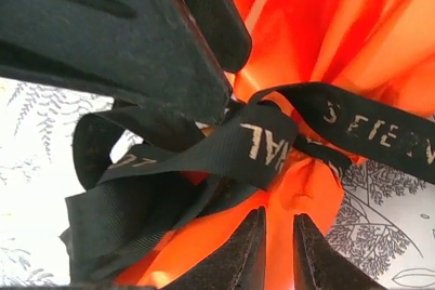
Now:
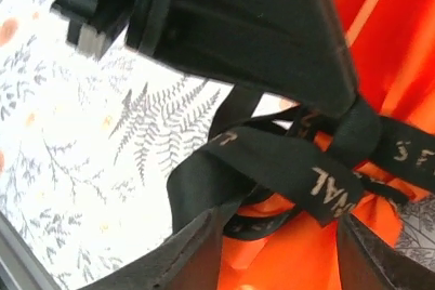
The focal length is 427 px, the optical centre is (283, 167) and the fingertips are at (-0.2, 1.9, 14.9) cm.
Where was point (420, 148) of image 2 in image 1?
[352, 114]
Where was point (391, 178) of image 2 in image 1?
[326, 141]
